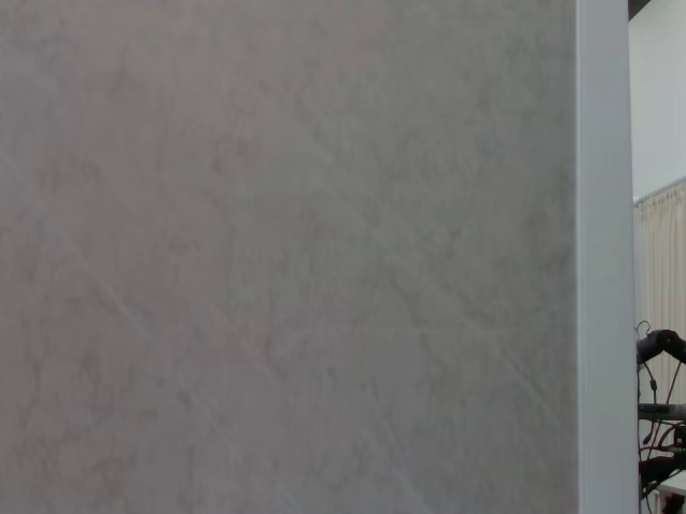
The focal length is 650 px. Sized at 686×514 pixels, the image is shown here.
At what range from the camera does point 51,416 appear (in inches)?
22.40

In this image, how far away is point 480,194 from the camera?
0.630 meters

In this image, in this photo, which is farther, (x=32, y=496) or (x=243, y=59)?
(x=243, y=59)

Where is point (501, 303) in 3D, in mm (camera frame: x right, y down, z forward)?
(149, 44, 612)

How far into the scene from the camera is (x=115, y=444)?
568mm

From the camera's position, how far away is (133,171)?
61.1cm

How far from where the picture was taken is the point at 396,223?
0.619 m

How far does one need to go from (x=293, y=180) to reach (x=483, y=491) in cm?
33.3

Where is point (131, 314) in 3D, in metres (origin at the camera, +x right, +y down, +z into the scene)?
(-0.189, 0.052, 0.588)

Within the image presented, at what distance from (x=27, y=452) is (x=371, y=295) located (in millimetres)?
325

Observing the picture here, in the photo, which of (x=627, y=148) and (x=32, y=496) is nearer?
(x=32, y=496)

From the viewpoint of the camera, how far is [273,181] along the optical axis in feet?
2.027

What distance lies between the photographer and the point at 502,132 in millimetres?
642

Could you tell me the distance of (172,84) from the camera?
2.057ft

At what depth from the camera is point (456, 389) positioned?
59.6 cm

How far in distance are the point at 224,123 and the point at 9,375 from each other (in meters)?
0.295

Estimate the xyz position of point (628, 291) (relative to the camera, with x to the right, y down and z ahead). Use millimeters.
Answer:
(267, 33, 612)

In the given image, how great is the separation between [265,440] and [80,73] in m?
0.382

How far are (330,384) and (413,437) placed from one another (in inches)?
3.46

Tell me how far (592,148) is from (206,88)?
378 millimetres

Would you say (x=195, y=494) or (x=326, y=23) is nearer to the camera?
(x=195, y=494)
